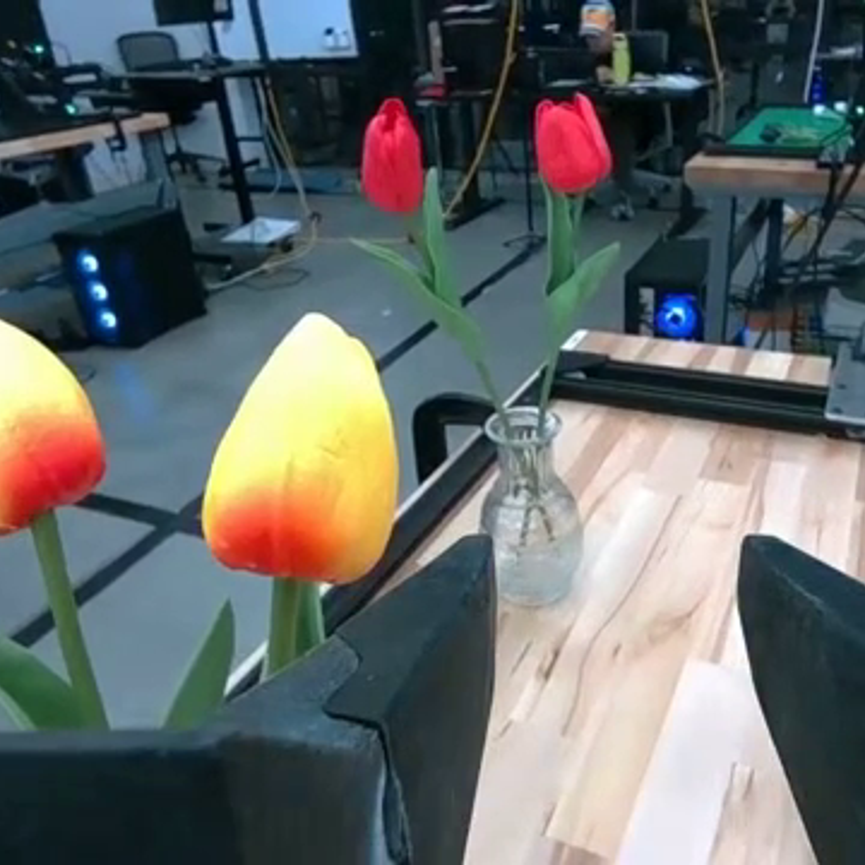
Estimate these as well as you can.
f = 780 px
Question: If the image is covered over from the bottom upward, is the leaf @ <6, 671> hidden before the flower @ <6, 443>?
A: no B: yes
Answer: B

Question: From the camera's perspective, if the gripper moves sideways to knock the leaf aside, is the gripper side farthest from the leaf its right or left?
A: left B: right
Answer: B

